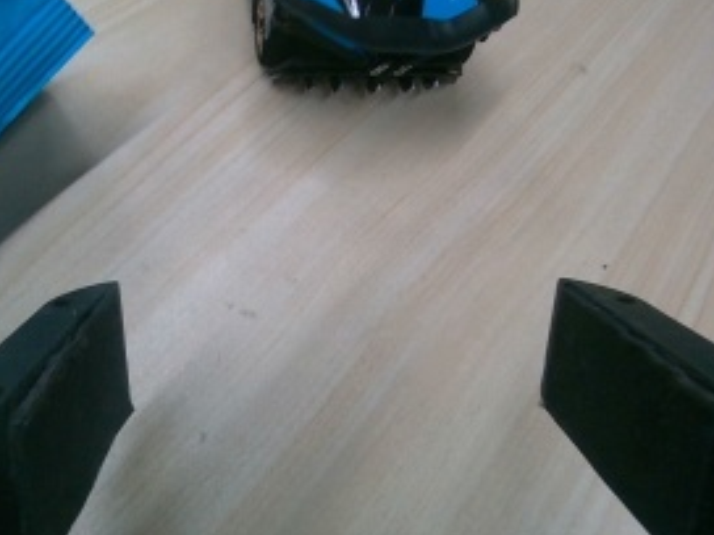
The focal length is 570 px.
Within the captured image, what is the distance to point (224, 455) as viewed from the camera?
123 millimetres

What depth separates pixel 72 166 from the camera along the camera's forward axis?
5.64 inches

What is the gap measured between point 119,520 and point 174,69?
0.125 meters

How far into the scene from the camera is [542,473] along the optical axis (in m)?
0.141

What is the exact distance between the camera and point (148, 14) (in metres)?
0.173

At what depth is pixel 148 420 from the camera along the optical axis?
0.398ft

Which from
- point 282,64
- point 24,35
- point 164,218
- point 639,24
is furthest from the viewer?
point 639,24

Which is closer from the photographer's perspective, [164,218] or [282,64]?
[164,218]

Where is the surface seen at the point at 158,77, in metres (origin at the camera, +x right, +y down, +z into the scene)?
(-0.059, -0.056, 0.163)

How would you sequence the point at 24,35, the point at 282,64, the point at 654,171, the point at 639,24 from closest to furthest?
the point at 24,35 → the point at 282,64 → the point at 654,171 → the point at 639,24

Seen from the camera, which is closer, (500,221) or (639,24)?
(500,221)

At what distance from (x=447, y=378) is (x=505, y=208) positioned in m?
0.057

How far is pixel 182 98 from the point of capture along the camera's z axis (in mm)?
162

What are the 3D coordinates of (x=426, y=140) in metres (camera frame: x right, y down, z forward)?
(0.020, -0.039, 0.178)

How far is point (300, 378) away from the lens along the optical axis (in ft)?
0.443

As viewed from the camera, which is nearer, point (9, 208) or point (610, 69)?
point (9, 208)

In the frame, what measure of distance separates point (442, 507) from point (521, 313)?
0.184ft

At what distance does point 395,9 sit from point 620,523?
0.464ft

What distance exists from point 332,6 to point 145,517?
0.438ft

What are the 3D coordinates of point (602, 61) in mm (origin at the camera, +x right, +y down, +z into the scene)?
(85, -73, 214)

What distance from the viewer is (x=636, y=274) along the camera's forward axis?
0.575ft

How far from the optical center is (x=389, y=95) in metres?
0.182
